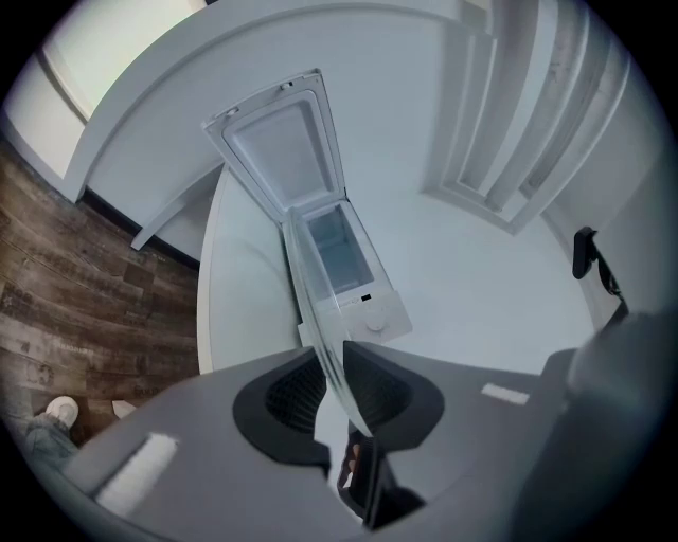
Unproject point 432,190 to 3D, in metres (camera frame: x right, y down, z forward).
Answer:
(0.638, -0.533, 0.918)

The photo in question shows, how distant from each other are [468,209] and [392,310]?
0.995 m

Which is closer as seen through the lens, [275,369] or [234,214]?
[275,369]

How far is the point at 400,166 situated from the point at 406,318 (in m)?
0.775

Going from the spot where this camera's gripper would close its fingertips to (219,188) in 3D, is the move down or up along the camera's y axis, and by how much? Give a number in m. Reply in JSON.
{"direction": "up", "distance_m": 0.214}

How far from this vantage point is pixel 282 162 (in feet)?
1.058

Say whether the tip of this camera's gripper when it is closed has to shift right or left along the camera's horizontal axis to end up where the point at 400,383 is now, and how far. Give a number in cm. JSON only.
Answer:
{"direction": "right", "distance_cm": 1.9}

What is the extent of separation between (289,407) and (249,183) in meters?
0.425

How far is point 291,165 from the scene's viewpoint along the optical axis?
13.36 inches

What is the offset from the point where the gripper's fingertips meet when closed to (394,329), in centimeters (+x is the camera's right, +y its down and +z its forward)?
(11.0, 7.2, 19.9)

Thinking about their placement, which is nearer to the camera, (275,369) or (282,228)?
(275,369)

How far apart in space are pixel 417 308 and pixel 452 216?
2.025 ft

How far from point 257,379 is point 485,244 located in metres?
1.107

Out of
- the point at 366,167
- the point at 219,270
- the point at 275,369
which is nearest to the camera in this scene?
the point at 275,369

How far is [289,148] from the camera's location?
0.298m

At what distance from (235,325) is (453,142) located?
46.90 inches

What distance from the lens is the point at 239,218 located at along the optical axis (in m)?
0.295

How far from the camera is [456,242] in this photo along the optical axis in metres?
0.743

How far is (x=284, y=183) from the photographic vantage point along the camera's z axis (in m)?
0.378

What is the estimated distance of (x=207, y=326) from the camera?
0.145 meters

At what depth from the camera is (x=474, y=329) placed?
0.566 metres

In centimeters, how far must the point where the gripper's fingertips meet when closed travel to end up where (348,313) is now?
23.2

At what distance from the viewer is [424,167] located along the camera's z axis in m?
0.760

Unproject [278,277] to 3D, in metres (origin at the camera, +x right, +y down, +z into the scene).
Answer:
(-0.149, 0.022, 0.387)

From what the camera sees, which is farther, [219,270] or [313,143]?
[313,143]

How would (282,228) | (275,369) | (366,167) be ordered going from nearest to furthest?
(275,369), (282,228), (366,167)

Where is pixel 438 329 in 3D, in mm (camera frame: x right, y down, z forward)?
(434, 263, 601)
